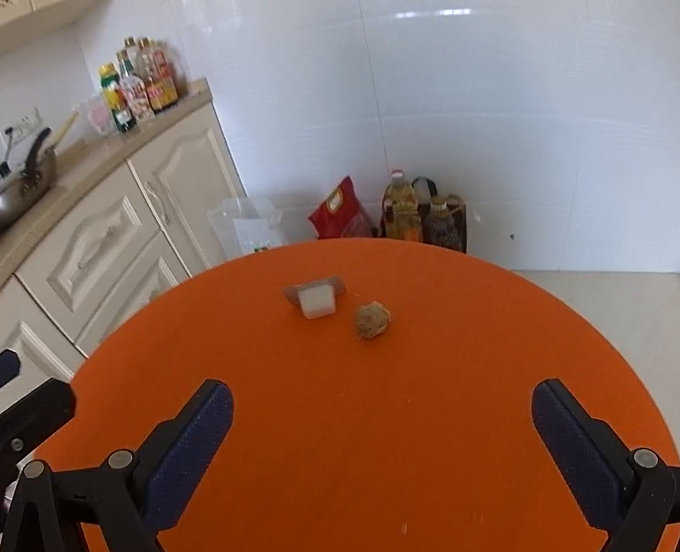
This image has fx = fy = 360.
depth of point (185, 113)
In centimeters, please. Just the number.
94
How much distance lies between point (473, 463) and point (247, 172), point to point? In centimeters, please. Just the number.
118
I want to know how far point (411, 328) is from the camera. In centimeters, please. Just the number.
27
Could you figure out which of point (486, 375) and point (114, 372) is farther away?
point (114, 372)
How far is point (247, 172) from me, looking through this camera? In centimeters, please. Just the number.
119
